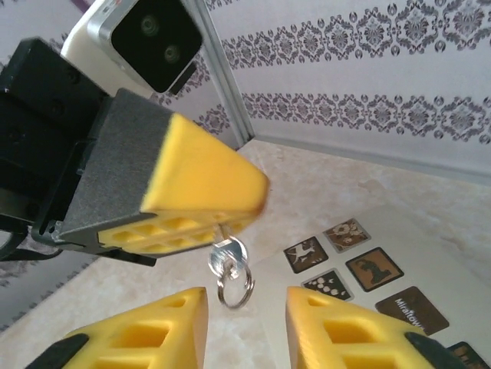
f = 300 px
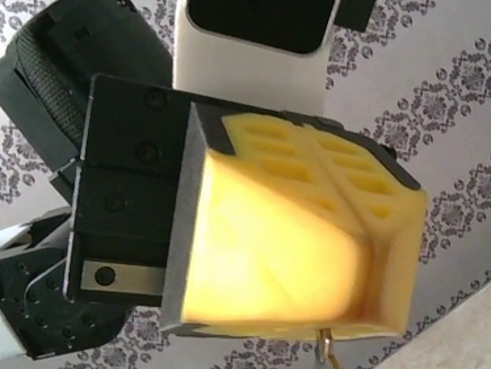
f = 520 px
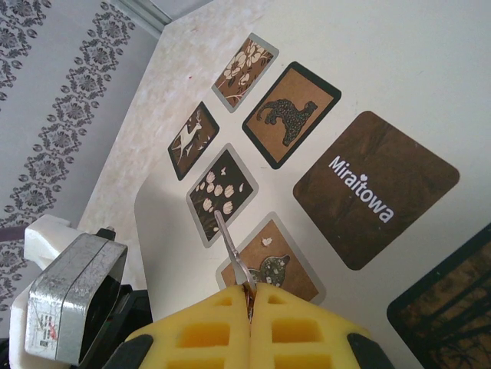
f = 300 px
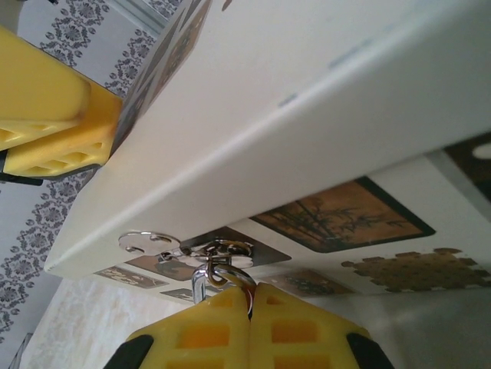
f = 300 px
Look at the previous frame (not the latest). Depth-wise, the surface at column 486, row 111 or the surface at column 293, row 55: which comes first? surface at column 486, row 111
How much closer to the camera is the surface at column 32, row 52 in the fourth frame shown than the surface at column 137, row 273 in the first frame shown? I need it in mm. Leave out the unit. 440
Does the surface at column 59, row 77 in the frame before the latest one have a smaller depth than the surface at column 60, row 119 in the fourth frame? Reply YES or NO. NO
